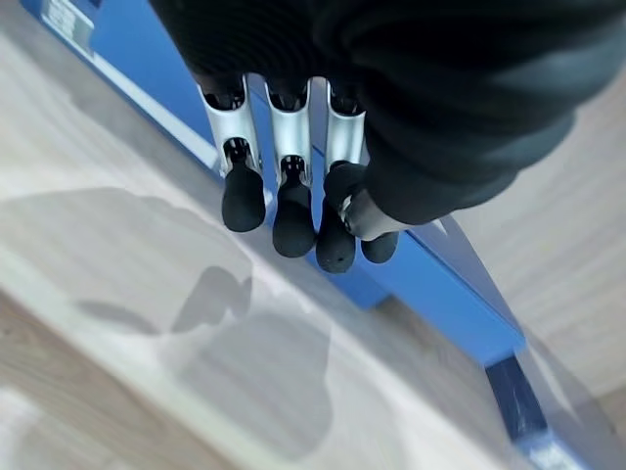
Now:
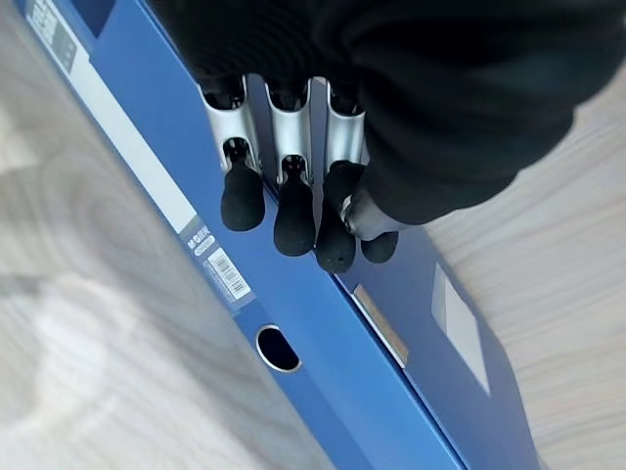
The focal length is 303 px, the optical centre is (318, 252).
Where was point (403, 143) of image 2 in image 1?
on the gripper
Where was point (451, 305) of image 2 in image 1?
hidden
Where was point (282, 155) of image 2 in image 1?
on the gripper
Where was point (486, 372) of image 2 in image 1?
[451, 233]
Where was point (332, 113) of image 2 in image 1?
on the gripper
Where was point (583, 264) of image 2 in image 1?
hidden
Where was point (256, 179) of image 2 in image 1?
on the gripper
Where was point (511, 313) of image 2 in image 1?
hidden
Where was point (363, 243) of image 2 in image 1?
on the gripper
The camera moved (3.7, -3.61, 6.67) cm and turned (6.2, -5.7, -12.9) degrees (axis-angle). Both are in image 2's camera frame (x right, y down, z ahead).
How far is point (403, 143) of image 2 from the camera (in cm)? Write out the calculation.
In image 1: it moves with the camera, so can't triangulate
Depth ~ 5.7 cm
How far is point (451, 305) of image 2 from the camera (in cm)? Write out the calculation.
In image 1: hidden, so can't triangulate
Depth ~ 22.3 cm
